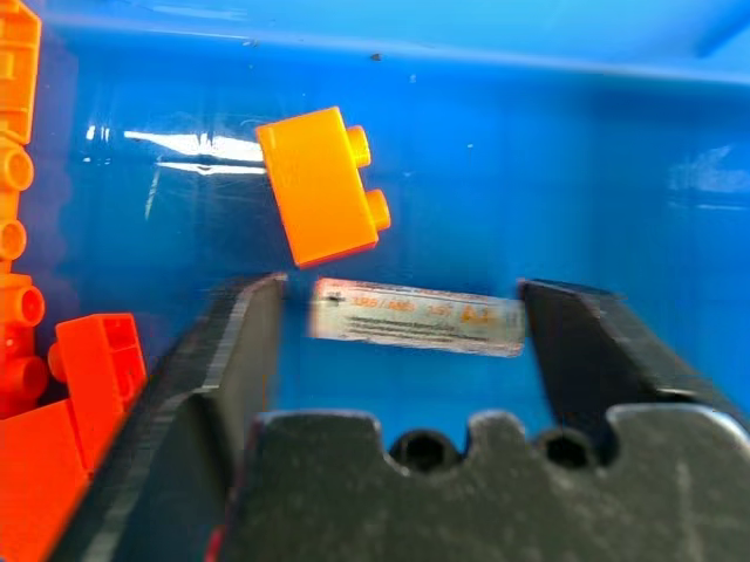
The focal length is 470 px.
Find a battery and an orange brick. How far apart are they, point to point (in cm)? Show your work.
Battery: pixel (418, 317), depth ≈ 10.3 cm
Orange brick: pixel (325, 186), depth ≈ 9.7 cm
Offset in the image plane ≈ 3.5 cm
Depth offset = 10.3 - 9.7 = 0.6 cm
Distance = √(offset in the image plane² + depth offset²) = √(3.5² + 0.6²) = 3.6 cm
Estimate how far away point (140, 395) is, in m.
0.06
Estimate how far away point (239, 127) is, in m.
0.12
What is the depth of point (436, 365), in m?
0.12
